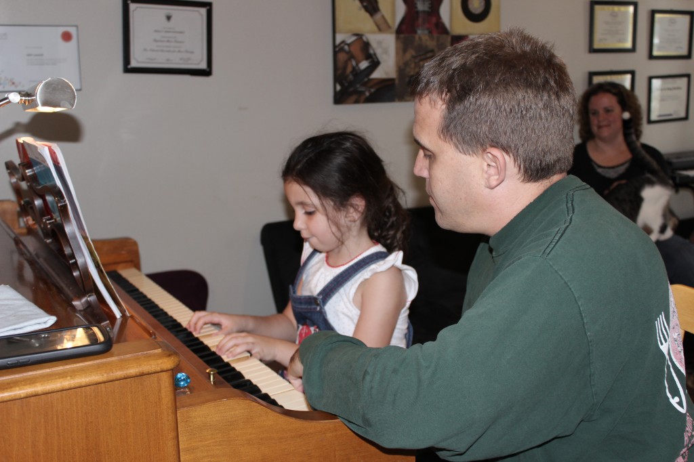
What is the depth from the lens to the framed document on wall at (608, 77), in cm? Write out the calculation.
Edge pixels: (587, 78), (635, 80)
Physical size across the view ≈ 28.9 cm
Size in pixels = √((635 − 587)² + (80 − 78)²) = 48 px
Focal length ≈ 670 px
Depth = focal length × physical size ÷ size in pixels = 670 × 28.9 ÷ 48 = 403.4 cm
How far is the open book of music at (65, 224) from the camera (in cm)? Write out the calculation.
Edge pixels: (24, 136), (91, 302)
Physical size across the view ≈ 35.1 cm
Size in pixels = √((91 − 24)² + (302 − 136)²) = 179 px
Depth = focal length × physical size ÷ size in pixels = 670 × 35.1 ÷ 179 = 131.4 cm
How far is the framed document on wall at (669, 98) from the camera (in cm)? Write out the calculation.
Edge pixels: (668, 74), (668, 122)
Physical size across the view ≈ 30.7 cm
Size in pixels = 122 − 74 = 48 px
Depth = focal length × physical size ÷ size in pixels = 670 × 30.7 ÷ 48 = 428.5 cm
